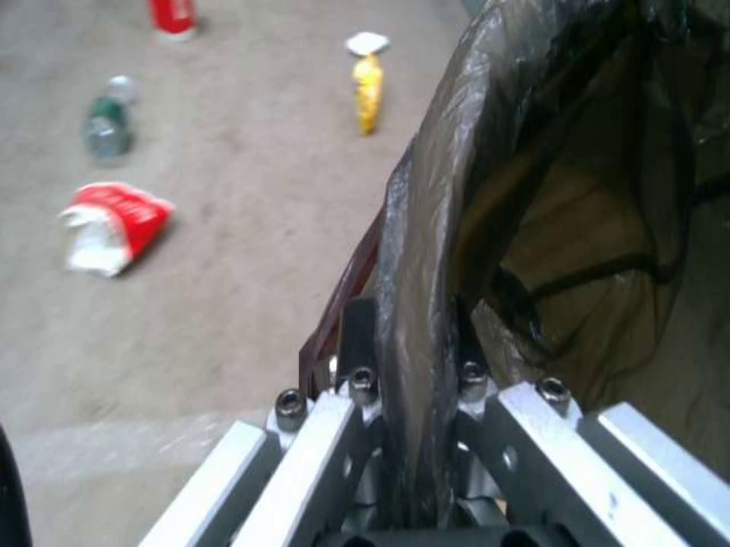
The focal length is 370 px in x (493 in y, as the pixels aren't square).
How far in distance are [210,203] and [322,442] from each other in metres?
0.643

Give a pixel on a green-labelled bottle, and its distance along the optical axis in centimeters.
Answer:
(106, 126), 66.1 centimeters

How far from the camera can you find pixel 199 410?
0.471 meters

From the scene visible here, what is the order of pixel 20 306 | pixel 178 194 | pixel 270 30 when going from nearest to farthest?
1. pixel 20 306
2. pixel 178 194
3. pixel 270 30

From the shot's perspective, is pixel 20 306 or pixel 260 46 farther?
pixel 260 46

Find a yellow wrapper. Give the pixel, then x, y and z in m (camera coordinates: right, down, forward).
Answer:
(368, 92), at (0.007, -0.300, 0.805)

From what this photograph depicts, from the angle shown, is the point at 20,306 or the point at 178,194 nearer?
the point at 20,306

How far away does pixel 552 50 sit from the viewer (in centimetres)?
12.5

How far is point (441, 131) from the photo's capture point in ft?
0.379

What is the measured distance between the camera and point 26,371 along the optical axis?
18.33 inches

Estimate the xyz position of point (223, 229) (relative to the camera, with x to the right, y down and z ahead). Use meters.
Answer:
(-0.238, -0.063, 0.631)

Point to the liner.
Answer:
(532,190)

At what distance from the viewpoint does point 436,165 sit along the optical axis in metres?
0.113

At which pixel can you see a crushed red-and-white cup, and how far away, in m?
(113, 224), 0.535 m

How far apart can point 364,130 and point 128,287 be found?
1.653ft

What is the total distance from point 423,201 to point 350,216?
57.8 centimetres

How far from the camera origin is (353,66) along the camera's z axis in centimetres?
100.3

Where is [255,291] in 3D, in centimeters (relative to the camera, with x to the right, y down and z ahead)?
(-16.8, 1.5, 57.5)

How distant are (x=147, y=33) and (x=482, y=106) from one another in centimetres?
110.9

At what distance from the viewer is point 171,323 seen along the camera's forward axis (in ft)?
1.730

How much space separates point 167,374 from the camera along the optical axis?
0.491 metres
